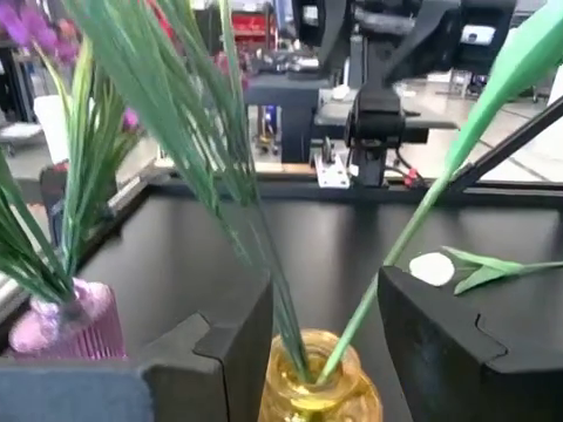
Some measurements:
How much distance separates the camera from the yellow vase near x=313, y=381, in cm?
Maybe 16.8 cm.
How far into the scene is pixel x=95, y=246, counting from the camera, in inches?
18.5 in or so.
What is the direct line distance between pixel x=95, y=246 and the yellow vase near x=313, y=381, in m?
Close to 0.389 m.
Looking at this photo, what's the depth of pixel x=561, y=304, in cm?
Depth: 37.9 cm.
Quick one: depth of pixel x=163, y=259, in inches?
Roughly 17.4 in from the viewpoint.
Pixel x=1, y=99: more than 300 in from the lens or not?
No
